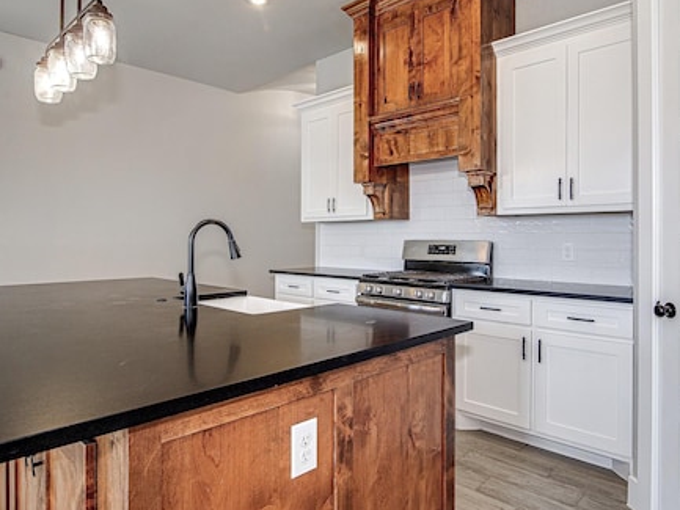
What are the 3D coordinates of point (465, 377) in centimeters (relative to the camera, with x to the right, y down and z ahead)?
(75, 73, 295)

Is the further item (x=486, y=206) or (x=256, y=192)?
(x=256, y=192)

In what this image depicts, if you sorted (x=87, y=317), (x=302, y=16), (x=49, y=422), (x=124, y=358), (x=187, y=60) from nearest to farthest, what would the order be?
(x=49, y=422) → (x=124, y=358) → (x=87, y=317) → (x=302, y=16) → (x=187, y=60)

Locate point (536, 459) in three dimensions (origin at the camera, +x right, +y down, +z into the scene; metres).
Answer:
(1.07, 1.11, 2.71)

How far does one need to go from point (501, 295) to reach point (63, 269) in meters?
3.72

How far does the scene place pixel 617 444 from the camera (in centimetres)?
239

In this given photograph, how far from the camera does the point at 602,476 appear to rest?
2.50 meters

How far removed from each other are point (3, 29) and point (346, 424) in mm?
4391

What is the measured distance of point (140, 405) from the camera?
82cm

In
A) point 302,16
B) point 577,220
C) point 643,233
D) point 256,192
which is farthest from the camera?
point 256,192

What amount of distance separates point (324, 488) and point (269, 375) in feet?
1.28

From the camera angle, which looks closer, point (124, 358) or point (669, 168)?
point (124, 358)

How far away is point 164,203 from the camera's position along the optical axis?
5059 mm

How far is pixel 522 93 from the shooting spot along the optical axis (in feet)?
9.59

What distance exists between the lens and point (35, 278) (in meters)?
4.19

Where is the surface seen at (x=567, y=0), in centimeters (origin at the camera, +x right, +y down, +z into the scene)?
(143, -160, 304)

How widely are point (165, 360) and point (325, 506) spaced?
526 millimetres

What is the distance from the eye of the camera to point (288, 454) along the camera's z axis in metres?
1.11

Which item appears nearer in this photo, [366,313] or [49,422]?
[49,422]

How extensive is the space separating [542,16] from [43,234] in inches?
168

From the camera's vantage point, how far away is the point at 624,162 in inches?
100

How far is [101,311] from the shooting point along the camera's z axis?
183 centimetres

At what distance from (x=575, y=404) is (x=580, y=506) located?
1.58 feet
